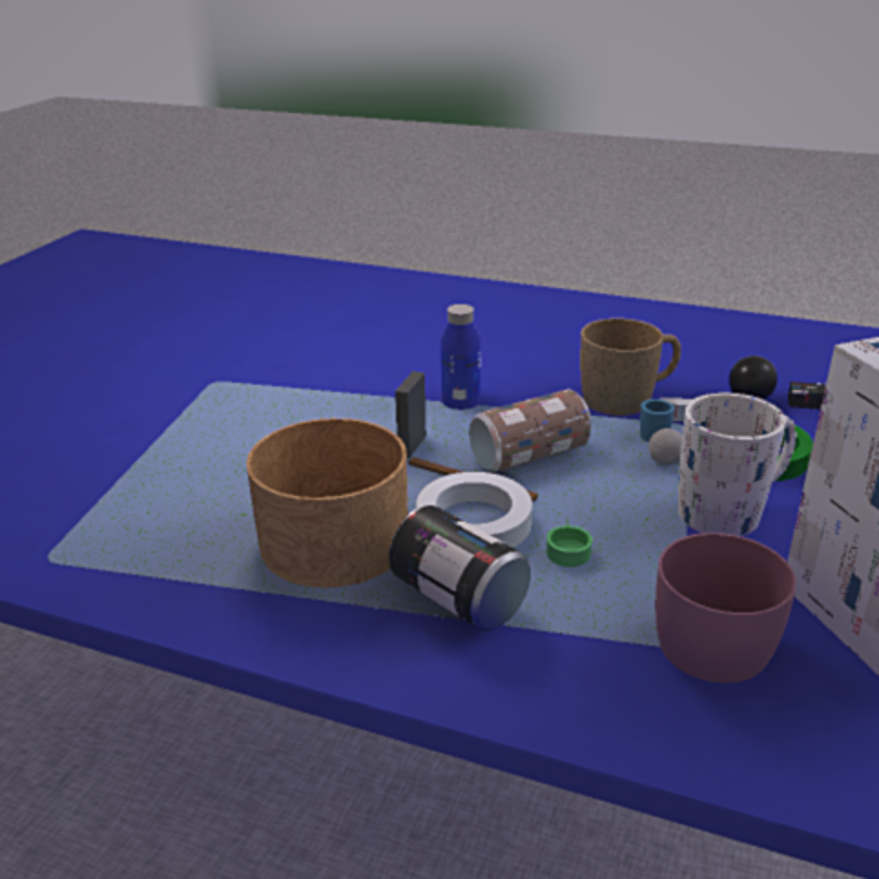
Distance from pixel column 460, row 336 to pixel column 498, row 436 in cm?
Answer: approx. 17.5 centimetres
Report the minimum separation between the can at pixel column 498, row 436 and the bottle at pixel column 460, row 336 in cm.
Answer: approx. 9.8 centimetres
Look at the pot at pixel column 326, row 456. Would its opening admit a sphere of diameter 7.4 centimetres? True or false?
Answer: true
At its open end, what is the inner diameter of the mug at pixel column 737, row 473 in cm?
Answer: approx. 8.4 centimetres
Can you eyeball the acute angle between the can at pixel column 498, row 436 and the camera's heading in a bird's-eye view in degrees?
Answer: approx. 63 deg
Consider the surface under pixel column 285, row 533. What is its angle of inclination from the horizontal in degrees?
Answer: approx. 89 deg
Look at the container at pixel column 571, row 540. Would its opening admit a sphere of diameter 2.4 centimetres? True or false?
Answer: true
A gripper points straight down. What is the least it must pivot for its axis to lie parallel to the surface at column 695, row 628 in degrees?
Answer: approx. 2 deg
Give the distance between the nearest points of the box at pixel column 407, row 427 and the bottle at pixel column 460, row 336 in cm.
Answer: approx. 7.3 centimetres
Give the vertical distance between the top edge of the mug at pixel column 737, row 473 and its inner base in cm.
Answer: approx. 11.1 centimetres
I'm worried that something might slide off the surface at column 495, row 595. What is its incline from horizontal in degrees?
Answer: approx. 90 deg
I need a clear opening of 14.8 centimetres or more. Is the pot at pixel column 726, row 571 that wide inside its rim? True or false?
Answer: false
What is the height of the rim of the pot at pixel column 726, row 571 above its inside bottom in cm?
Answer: approx. 7.4 centimetres
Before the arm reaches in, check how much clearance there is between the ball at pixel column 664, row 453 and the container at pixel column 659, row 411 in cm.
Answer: approx. 2.1 centimetres
